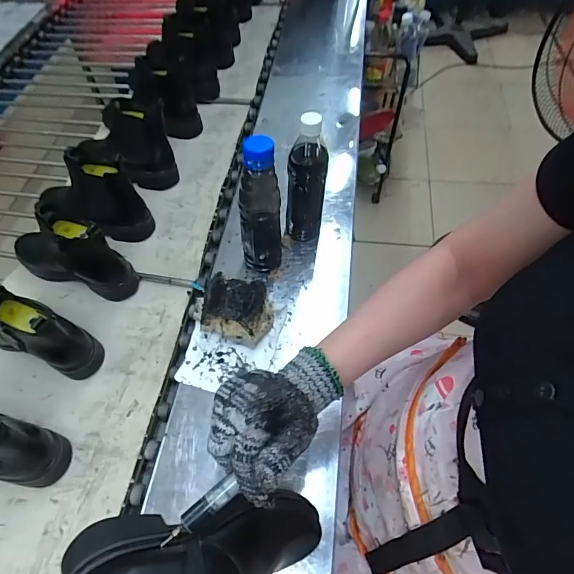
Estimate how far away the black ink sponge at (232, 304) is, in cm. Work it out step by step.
Opposite edges: (237, 278), (237, 343)
Real span ≈ 9.3 cm
Apparent span = 343 - 278 = 65 px
Focal length ≈ 400 px
Depth = focal length * real span / apparent span = 400 * 9.3 / 65 = 57.2 cm
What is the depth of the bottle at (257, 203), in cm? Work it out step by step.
Opposite edges: (258, 134), (262, 272)
Real span ≈ 20.6 cm
Apparent span = sqrt((262 - 258)^2 + (272 - 134)^2) = 138 px
Depth = focal length * real span / apparent span = 400 * 20.6 / 138 = 59.7 cm
